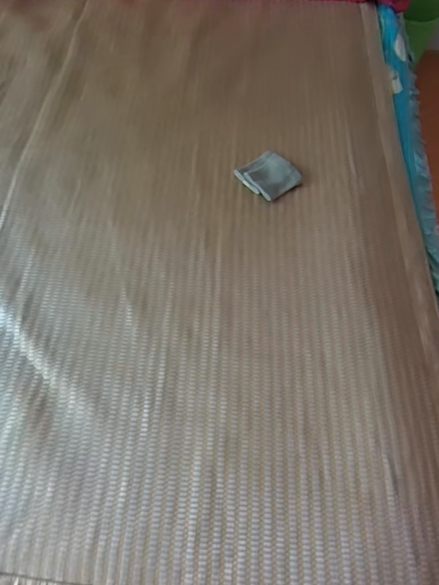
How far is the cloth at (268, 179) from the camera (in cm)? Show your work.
Endpoints: (248, 188), (291, 162)
Physical span ≈ 11.4 cm
Span in pixels = √((291 - 248)² + (188 - 162)²) = 50 px
Focal length ≈ 420 px
Distance = focal length · physical span / span in pixels = 420 · 11.4 / 50 = 95.8 cm
